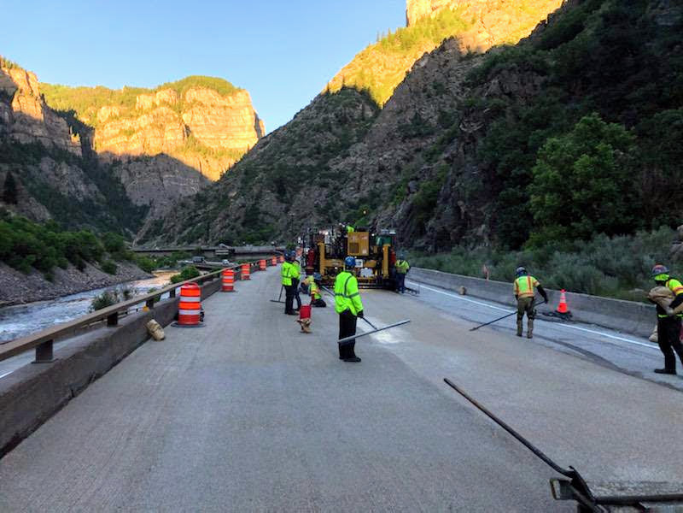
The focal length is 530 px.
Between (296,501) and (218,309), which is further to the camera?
(218,309)

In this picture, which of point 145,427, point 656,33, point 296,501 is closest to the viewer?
point 296,501

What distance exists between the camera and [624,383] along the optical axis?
24.1ft

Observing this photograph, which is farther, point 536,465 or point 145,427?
point 145,427

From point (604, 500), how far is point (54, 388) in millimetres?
5400

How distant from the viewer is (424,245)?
5034 cm

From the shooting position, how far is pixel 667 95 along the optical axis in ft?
102

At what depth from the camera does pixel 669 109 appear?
95.6 feet

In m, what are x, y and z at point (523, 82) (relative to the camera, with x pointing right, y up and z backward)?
(15.03, 14.33, -43.72)

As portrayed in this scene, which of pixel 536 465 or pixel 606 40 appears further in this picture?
pixel 606 40

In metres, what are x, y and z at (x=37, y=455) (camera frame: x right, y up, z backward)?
(-2.58, -1.68, -4.50)

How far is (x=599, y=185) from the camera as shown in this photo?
25.2m

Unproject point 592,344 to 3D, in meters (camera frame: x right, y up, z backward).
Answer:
(5.07, -1.79, -10.72)

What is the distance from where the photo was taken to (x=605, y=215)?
25391 millimetres

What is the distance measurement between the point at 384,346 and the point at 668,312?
4.74 metres

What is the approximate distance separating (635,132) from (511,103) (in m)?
14.4

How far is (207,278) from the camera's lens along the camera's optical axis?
2317 centimetres

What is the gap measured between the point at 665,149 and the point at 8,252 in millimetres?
45066

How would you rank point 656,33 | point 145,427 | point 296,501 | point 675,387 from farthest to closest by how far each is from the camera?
point 656,33
point 675,387
point 145,427
point 296,501

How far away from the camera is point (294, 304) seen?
723 inches

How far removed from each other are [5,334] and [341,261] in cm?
1464

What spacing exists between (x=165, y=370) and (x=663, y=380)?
23.8 ft

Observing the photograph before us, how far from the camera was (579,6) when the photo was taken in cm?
5091
